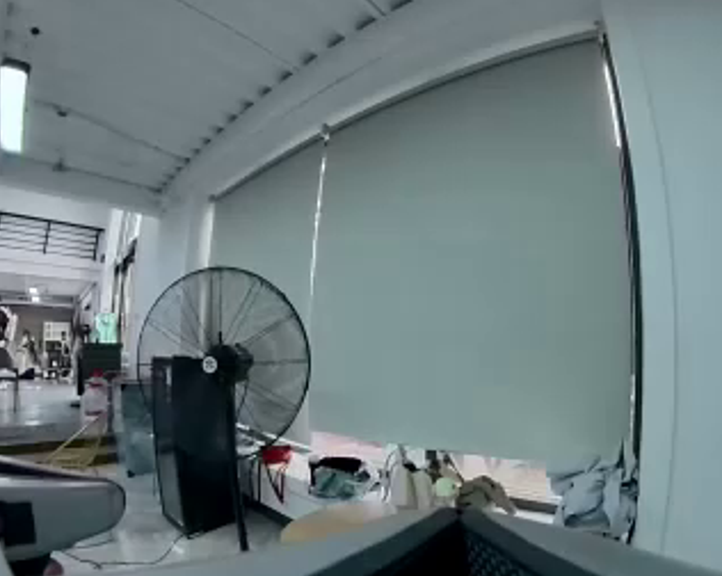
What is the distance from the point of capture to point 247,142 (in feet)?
9.325

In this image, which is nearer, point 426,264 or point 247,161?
point 426,264

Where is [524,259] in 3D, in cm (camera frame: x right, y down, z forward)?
(66.3, -13.4, 132.8)

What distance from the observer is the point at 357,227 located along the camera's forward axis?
6.631 feet

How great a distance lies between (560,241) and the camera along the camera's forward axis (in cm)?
123.3

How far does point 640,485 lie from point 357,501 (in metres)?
1.103

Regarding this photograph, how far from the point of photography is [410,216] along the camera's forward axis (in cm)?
177.2

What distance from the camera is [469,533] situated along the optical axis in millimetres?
82

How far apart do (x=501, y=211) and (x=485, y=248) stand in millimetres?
179

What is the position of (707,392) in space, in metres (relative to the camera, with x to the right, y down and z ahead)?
(0.944, 0.266, 0.619)

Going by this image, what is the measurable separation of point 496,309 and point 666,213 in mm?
761

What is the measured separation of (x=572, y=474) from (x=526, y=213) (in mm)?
1057

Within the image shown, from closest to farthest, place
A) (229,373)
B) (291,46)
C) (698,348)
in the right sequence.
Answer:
(698,348), (229,373), (291,46)

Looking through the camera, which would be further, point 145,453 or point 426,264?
point 145,453

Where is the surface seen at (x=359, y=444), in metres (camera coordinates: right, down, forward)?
(-0.035, 0.857, 1.819)

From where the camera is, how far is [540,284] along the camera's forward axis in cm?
126.5

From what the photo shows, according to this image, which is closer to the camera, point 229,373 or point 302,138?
point 229,373

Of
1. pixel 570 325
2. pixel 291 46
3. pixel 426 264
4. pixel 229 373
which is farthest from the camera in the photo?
pixel 291 46

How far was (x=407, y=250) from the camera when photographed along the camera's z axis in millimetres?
1746

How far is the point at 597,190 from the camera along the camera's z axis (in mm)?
1157

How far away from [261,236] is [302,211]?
505 mm

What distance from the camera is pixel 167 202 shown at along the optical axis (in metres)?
4.282

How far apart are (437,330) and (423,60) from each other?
57.38 inches
